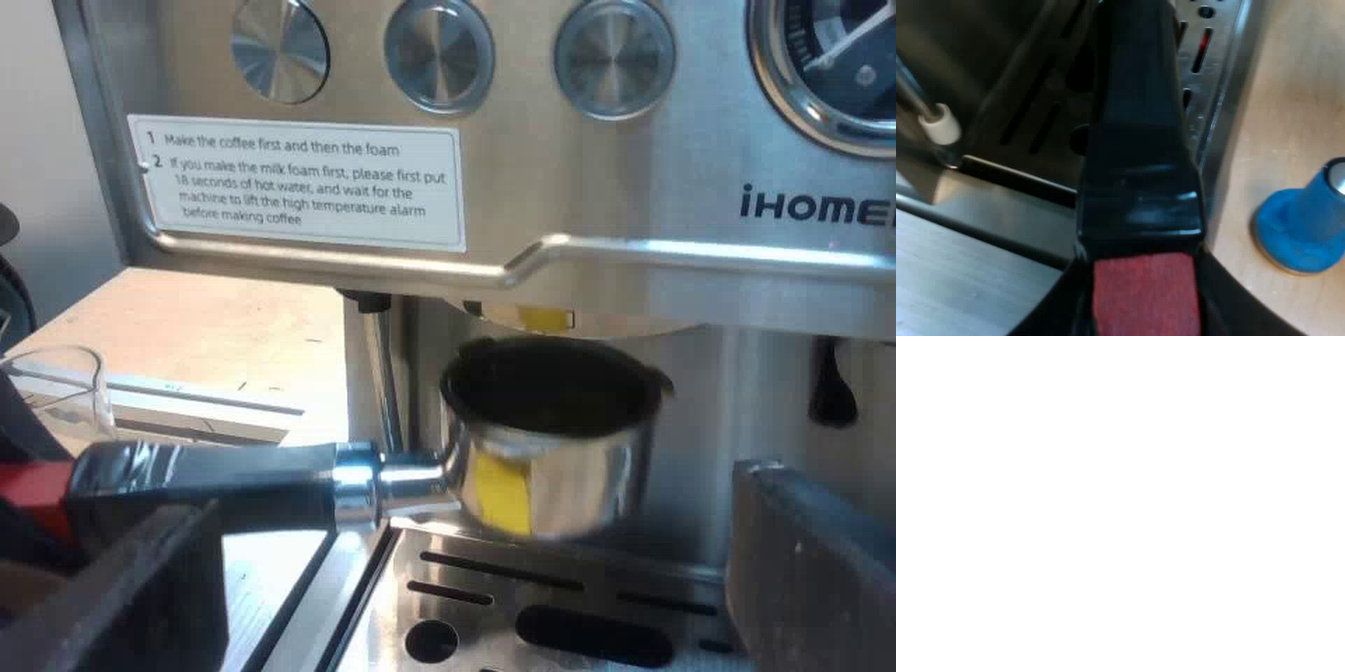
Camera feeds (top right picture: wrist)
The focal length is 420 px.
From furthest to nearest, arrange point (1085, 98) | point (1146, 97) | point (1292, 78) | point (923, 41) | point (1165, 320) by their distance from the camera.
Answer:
1. point (1292, 78)
2. point (1085, 98)
3. point (923, 41)
4. point (1146, 97)
5. point (1165, 320)

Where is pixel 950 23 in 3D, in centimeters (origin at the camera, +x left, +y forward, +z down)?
(7.4, 18.2, -6.6)

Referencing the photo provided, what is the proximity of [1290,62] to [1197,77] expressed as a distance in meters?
0.121

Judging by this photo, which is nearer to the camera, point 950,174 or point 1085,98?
point 950,174

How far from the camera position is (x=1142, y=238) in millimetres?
80

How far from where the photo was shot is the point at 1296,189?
0.254m

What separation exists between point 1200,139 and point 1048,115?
8.0 centimetres

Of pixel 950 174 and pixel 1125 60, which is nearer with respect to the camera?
pixel 1125 60

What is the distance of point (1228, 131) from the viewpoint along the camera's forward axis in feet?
0.736

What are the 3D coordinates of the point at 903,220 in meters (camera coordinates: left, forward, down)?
(0.104, 0.200, 0.019)

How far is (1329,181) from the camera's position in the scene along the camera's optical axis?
0.194 m

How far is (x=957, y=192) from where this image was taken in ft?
0.672

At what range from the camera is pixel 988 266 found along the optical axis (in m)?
0.191

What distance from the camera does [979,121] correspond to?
0.716 feet

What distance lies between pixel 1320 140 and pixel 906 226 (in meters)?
0.252

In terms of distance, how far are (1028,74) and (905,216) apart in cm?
9.7

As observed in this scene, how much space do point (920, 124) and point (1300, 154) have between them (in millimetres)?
224

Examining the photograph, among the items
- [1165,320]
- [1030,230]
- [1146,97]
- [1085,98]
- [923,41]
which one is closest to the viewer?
[1165,320]

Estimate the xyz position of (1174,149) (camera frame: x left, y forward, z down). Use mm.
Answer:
(-10, 91, -6)

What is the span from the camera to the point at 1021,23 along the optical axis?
239 millimetres

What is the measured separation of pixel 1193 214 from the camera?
0.267 feet

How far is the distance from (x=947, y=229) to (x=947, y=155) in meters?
0.035

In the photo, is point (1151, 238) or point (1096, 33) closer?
point (1151, 238)
